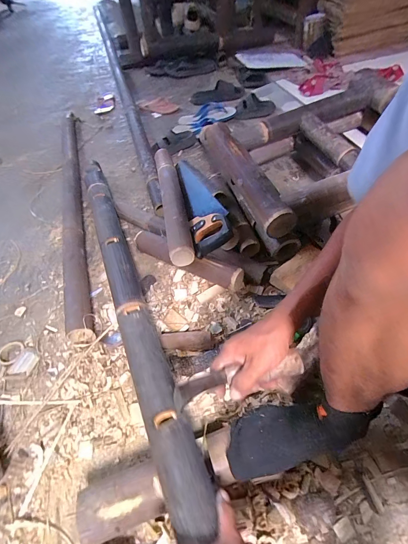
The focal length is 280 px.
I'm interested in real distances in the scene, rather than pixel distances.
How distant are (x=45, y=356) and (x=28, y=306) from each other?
16.7 cm

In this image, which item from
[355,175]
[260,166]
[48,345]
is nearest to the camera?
[355,175]

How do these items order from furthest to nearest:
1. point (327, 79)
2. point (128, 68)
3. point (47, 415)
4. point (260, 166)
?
point (128, 68) → point (327, 79) → point (260, 166) → point (47, 415)

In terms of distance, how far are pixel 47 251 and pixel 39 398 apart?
0.430 m

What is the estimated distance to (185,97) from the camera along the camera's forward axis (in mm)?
1280

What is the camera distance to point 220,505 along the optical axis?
0.382 m

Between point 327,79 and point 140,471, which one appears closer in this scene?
point 140,471

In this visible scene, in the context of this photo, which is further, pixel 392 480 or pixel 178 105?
pixel 178 105

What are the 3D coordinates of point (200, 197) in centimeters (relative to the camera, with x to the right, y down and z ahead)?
(-0.8, -20.3, 76.6)

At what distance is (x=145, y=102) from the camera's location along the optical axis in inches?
52.24

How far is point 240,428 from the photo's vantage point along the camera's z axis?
465mm

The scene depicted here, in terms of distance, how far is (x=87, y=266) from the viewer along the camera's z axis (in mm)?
782

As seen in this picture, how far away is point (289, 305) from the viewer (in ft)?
1.271

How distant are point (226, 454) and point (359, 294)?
38.9 centimetres

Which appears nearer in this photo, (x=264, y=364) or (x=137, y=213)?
(x=264, y=364)

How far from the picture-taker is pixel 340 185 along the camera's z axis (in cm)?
67.9

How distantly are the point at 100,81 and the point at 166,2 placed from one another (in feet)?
3.230

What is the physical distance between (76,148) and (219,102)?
2.114ft

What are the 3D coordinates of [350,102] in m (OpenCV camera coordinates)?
(0.460, -0.534, 0.882)

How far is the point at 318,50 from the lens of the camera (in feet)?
4.640

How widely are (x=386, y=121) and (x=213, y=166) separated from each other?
2.695ft

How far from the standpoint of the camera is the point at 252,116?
45.41 inches

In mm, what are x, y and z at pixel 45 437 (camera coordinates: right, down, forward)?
(-303, 318, 537)
